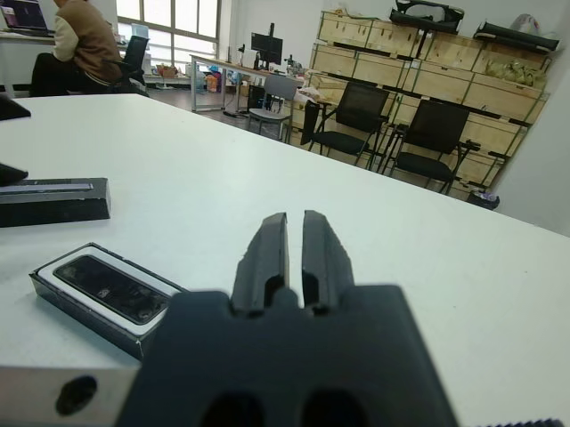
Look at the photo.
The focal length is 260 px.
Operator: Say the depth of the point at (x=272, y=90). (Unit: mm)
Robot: 2606 mm
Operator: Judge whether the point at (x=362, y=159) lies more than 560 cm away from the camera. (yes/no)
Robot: No
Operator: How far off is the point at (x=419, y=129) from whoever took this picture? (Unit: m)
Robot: 2.199 m
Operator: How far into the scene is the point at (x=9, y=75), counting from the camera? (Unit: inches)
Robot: 83.2 in
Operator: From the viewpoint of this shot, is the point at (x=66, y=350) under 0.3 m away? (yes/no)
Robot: Yes
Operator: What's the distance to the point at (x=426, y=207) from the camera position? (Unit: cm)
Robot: 53.2 cm
